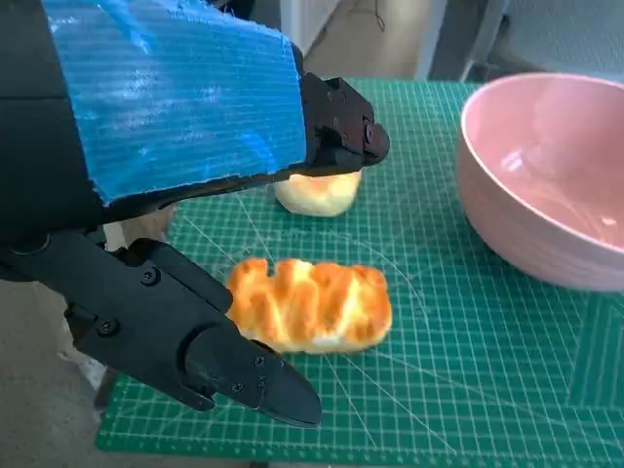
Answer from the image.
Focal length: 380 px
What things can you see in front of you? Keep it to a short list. Two bread-like items, a pink bowl, a green cutting mat, a chair
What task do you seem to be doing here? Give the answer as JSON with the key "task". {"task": "picking up bread, possibly to put it in the bowl"}
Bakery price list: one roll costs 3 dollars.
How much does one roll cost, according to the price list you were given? 3 dollars
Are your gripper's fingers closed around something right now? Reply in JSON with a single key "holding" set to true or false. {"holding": false}
Camera distance of the point at column 433, row 451 (millimeters)? Leave out the unit. 225
Need depth of the braided bread at column 312, row 305 from the camera. Use millimeters. Leave out the unit. 236
